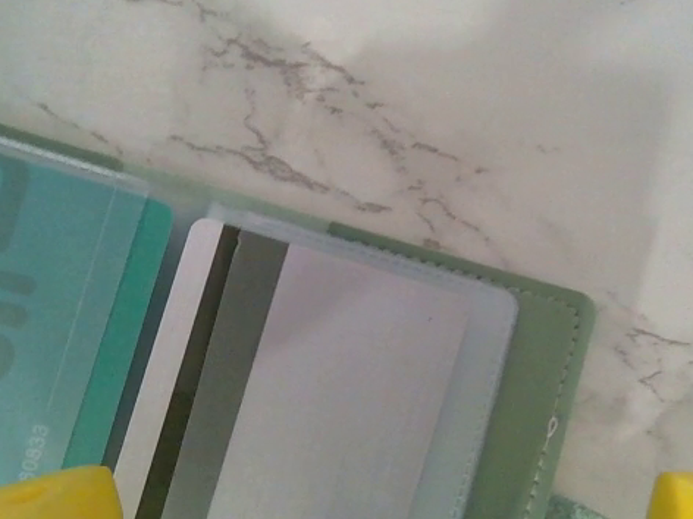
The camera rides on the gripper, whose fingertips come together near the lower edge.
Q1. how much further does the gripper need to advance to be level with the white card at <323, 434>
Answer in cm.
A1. 1.8 centimetres ahead.

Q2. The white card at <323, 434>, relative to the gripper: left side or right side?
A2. From what I can see, left.

